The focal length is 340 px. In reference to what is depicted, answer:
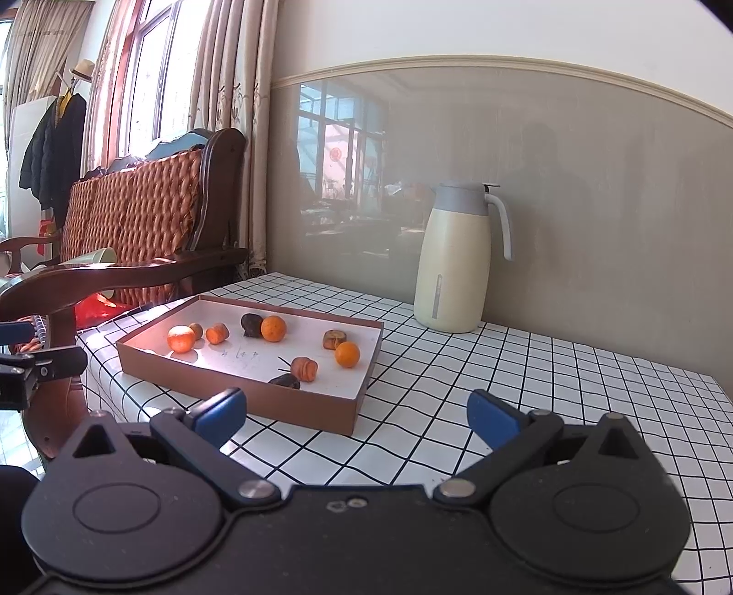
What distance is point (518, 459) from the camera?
6.5 centimetres

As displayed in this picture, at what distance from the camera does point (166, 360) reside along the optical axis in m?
0.353

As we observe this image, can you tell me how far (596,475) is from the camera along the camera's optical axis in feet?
0.172

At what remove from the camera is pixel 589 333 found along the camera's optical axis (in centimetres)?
58.3

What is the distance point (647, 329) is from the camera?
51.1cm

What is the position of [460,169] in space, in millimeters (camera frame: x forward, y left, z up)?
(643, -209, 292)

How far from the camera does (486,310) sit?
68.9 cm

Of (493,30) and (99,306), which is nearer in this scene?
(493,30)

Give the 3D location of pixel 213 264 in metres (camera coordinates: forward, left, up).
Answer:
(0.797, 0.361, 0.116)

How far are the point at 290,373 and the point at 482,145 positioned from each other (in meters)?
0.564

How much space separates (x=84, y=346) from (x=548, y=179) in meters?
0.890

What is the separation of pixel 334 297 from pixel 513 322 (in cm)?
39.0

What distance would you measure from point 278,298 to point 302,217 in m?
0.262

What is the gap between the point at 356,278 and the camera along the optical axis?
83.2cm

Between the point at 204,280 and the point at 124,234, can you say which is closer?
the point at 204,280

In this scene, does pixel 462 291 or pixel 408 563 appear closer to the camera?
pixel 408 563

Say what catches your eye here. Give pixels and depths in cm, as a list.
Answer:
- oranges (181, 339): 44.0 cm
- grid-patterned tablecloth (526, 366): 49.1 cm

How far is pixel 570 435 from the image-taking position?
0.076 m
